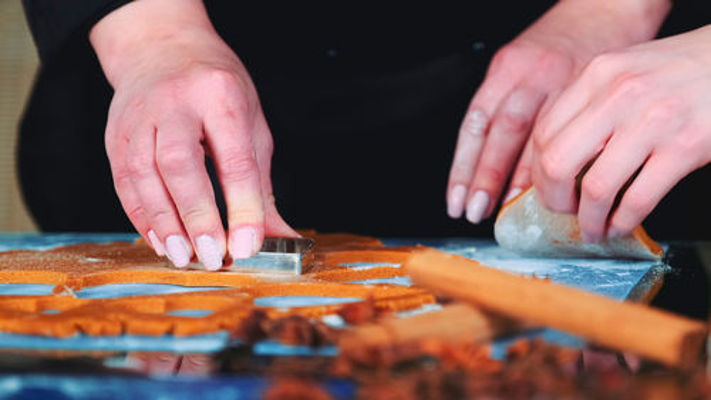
Query: What's the camera depth reading for the cut-out dough shape seen at (562, 234), in cm?
Result: 55.2
Query: From where this photo was taken, how far away is pixel (543, 86), in cm?
Result: 61.8
Query: Depth estimate for pixel (605, 12), please. Measure in cm.
Result: 63.5
Query: Order pixel (562, 124) and pixel (646, 17) by distance to the camera: which is closest?
Result: pixel (562, 124)
Query: Between the cut-out dough shape seen at (562, 234) and pixel (543, 86), how far is it, in cm?
Result: 10.5
Query: Checking: how far is pixel (646, 17) from pixel (605, 12), in cm?
Result: 2.4
